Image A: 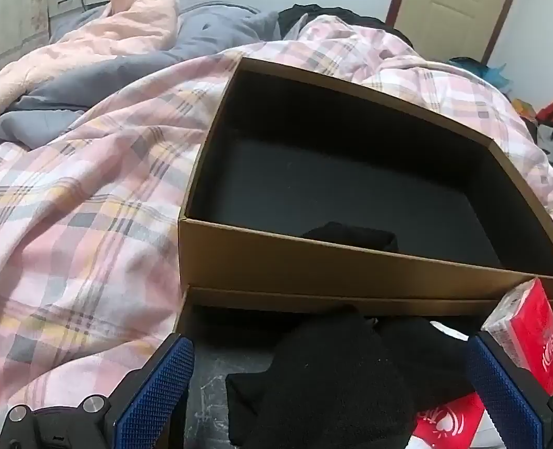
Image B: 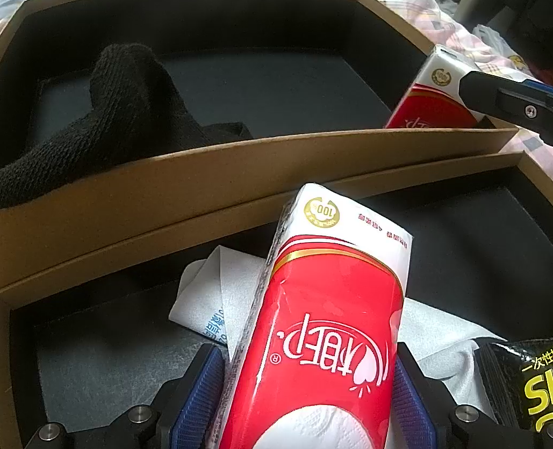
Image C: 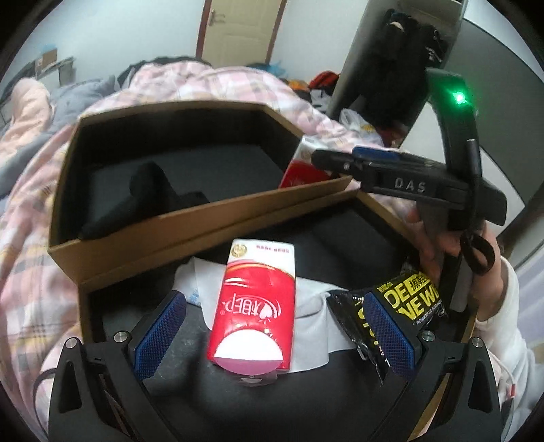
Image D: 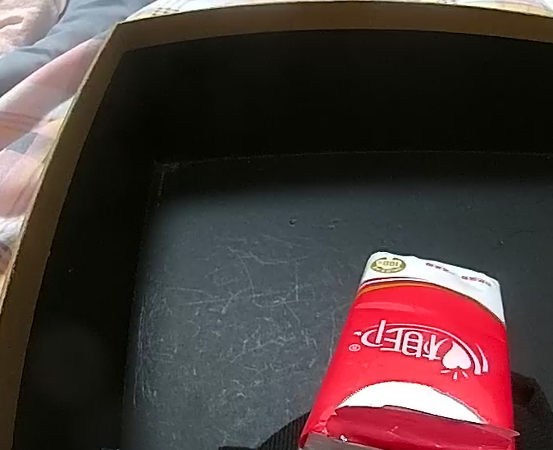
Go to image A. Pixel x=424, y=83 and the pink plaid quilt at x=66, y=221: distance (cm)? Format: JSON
{"result_cm": 45.6}
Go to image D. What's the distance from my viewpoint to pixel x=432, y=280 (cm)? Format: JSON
{"result_cm": 15.4}
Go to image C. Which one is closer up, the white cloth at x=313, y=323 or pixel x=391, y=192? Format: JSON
{"result": "pixel x=391, y=192"}
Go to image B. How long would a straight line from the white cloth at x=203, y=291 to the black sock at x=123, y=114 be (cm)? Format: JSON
{"result_cm": 7.8}
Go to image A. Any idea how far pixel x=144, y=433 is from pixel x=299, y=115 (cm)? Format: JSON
{"result_cm": 30.0}
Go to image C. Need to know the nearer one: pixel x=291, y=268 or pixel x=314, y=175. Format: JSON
{"result": "pixel x=291, y=268"}
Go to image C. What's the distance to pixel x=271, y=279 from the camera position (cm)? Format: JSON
{"result_cm": 14.2}
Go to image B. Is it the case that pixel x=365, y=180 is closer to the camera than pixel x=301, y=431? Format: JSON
{"result": false}
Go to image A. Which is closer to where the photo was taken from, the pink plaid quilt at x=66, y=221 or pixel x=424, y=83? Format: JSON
{"result": "pink plaid quilt at x=66, y=221"}
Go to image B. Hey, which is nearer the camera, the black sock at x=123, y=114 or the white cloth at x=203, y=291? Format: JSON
{"result": "black sock"}
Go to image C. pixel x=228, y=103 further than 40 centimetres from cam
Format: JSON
{"result": false}
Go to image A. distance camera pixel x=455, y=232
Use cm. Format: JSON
{"result_cm": 30.2}
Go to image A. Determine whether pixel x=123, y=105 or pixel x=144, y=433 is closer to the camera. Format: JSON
{"result": "pixel x=144, y=433"}
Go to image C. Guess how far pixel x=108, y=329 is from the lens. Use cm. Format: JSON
{"result_cm": 11.4}
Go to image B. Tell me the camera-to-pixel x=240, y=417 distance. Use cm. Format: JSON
{"result_cm": 7.9}
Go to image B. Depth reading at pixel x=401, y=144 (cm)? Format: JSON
{"result_cm": 12.9}
